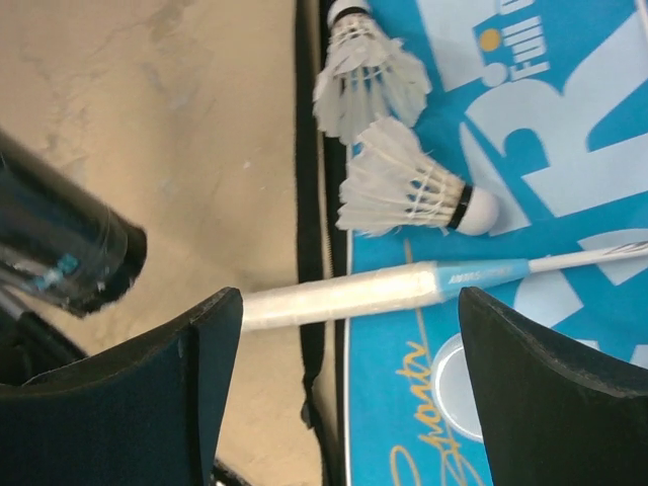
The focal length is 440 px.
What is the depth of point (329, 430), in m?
0.302
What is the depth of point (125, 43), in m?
0.376
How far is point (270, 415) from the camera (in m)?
0.328
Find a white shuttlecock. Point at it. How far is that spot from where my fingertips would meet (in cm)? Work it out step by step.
Where the fingertips would meet: pixel (349, 295), depth ≈ 15.0 cm
White shuttlecock: pixel (372, 80), depth ≈ 25.5 cm
Ahead = object depth - fingertip depth = 25.5 - 15.0 = 10.5 cm
Right of the fingertips ≈ 1.2 cm
Down from the fingertips ≈ -11.4 cm
Total distance = √(ahead² + right² + down²) = √(10.5² + 1.2² + (-11.4)²) = 15.5 cm
